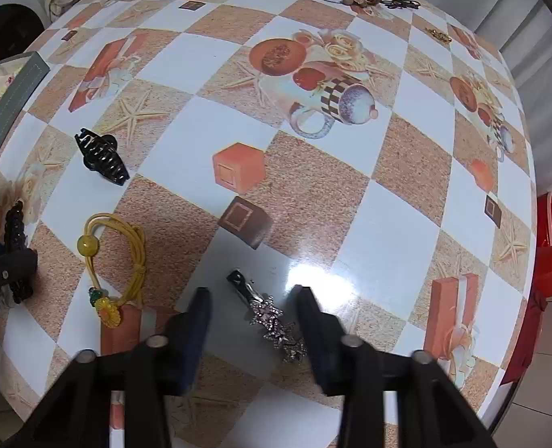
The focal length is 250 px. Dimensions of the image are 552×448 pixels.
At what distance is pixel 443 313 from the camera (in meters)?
0.132

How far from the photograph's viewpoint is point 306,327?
3.70 inches

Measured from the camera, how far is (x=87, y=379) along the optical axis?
4.7 cm

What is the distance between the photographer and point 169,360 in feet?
0.218

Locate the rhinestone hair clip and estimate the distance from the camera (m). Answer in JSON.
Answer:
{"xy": [267, 316], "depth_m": 0.124}

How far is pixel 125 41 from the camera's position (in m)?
0.160

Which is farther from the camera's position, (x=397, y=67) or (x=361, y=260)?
(x=397, y=67)

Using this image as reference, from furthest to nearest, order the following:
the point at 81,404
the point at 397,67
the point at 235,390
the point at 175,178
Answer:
the point at 397,67 → the point at 175,178 → the point at 235,390 → the point at 81,404

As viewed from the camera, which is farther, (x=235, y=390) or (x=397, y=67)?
(x=397, y=67)

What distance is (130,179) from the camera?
13.3 centimetres

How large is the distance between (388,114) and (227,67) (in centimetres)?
12.5

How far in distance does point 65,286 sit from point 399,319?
21.3cm

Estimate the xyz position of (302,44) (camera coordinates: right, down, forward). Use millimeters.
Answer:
(26, -152, 169)

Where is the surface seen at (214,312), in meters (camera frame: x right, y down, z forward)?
(-0.032, 0.047, 0.122)

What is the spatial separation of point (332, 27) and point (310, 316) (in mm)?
247

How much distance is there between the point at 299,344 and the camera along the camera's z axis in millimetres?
122

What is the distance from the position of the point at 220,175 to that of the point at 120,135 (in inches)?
3.21

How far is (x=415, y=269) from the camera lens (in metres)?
0.137
